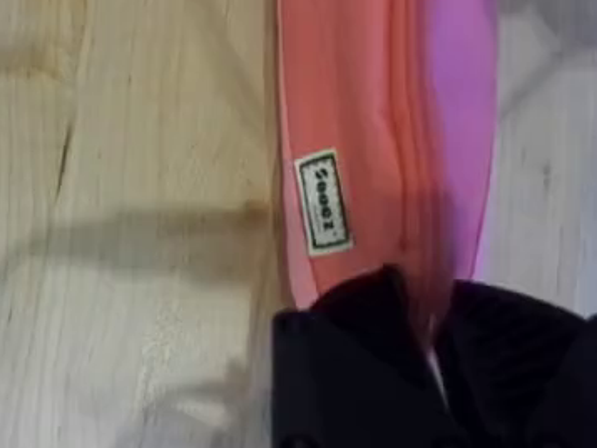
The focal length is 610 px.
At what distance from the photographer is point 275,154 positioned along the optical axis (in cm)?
26.5

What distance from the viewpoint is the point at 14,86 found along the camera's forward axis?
0.262m

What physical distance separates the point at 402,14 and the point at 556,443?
0.439 feet

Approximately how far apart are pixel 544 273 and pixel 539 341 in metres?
0.131

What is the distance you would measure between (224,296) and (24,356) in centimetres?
8.6

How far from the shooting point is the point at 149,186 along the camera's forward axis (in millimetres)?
260

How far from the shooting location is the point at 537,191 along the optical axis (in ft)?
0.898

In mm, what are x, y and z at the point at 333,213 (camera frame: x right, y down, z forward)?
(12, -4, 216)

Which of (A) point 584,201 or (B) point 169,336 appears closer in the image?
(B) point 169,336

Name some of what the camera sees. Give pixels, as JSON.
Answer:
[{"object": "zipper band", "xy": [352, 96]}]

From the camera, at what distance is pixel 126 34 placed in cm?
26.9

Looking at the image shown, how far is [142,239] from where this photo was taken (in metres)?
0.256

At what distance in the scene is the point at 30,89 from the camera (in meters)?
0.262

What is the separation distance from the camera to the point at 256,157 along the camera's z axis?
0.265 metres

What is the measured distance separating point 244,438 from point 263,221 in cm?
9.1

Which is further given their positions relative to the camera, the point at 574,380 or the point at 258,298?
the point at 258,298

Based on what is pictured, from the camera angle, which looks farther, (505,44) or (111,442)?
(505,44)

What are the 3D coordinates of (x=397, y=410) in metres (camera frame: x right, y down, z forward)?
(0.019, 0.037, 0.119)
